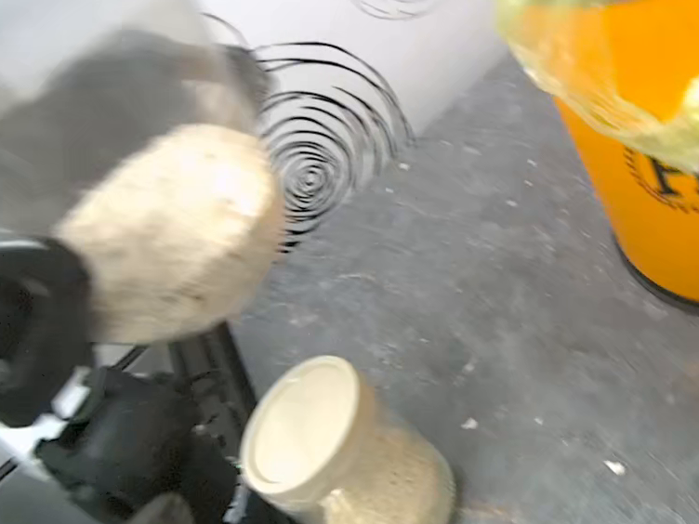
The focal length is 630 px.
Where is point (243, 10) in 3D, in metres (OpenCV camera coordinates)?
(-0.116, -0.269, 0.724)

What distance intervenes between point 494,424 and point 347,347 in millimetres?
189

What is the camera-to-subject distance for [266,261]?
0.207 m

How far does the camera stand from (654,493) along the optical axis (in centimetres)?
36.0

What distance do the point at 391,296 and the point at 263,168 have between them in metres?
0.420

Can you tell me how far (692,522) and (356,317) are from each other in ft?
1.161

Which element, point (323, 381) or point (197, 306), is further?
point (323, 381)

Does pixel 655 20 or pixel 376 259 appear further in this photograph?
pixel 376 259

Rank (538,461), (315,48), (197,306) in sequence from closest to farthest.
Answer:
1. (197,306)
2. (538,461)
3. (315,48)

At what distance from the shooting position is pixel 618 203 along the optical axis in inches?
15.17

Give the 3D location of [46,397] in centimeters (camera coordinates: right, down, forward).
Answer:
(-8.2, 3.4, 20.8)

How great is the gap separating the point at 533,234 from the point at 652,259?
151mm

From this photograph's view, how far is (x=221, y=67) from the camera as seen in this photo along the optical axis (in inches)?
8.18

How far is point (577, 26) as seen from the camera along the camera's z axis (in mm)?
272

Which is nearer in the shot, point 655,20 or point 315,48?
point 655,20

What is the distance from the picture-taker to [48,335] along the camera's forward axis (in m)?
0.193

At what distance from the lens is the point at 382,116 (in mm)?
830

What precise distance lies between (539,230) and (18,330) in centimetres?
43.3

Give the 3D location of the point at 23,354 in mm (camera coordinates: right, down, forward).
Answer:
(-84, 21, 199)

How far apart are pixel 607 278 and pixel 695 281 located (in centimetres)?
9.2

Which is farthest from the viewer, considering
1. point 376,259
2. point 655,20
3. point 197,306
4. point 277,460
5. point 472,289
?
point 376,259

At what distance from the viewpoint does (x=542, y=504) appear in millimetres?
403

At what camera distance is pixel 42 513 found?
2.424ft
